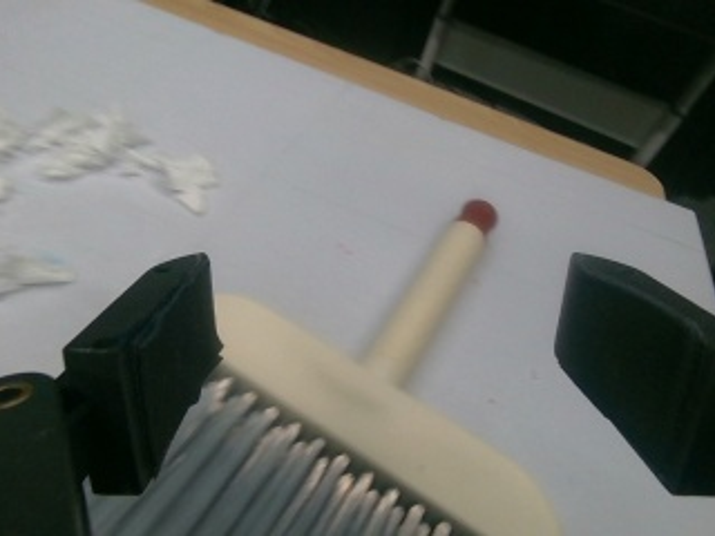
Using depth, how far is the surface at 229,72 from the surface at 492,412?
Roughly 29.9 cm.
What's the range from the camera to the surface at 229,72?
Roughly 36.0 cm.
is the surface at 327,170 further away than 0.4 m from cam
No.
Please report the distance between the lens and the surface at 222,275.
Roughly 22.8 cm.
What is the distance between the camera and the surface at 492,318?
Roughly 25.1 cm.
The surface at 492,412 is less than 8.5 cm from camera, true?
No.
